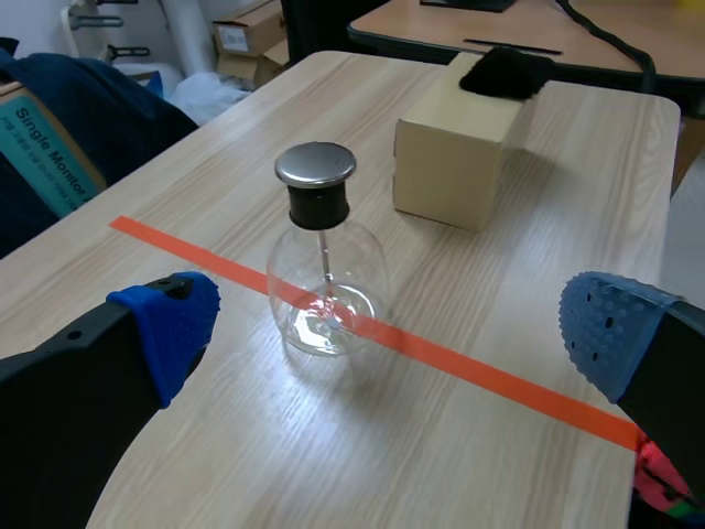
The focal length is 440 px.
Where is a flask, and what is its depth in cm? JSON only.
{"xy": [326, 267], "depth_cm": 29.5}
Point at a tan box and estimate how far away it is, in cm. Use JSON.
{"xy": [258, 71], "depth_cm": 211.1}
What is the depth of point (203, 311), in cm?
10.4
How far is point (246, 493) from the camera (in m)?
0.28
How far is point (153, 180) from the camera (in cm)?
53.2
